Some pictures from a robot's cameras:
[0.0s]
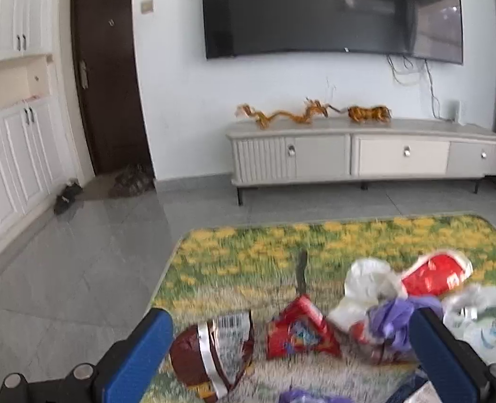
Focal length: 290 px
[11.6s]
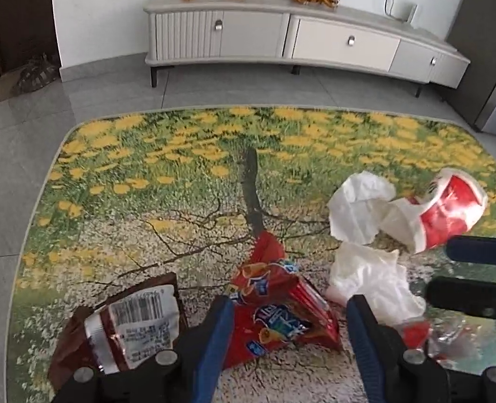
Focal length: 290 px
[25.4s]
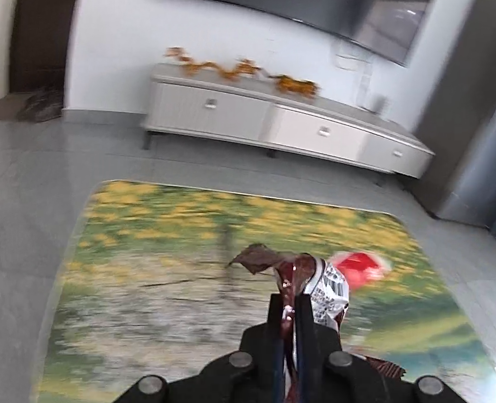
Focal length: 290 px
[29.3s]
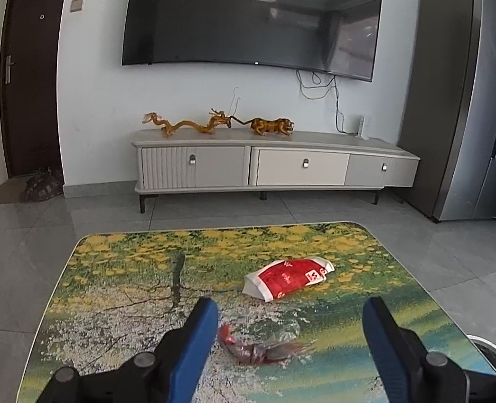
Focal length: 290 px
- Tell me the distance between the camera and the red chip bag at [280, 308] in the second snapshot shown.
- 14.6cm
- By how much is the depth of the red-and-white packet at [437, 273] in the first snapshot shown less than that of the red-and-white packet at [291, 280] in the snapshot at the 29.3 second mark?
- 9.1cm
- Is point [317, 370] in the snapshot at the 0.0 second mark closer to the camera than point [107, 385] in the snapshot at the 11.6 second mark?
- No
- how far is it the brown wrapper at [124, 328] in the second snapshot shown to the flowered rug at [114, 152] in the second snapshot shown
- 19.2cm
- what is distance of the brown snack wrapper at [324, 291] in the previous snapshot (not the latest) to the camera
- 11.7cm
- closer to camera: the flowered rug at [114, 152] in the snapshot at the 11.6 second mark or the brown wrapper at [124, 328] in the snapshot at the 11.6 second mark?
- The brown wrapper
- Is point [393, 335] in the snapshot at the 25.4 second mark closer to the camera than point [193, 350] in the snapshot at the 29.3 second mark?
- No
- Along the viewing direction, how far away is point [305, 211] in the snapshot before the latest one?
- 51.3cm
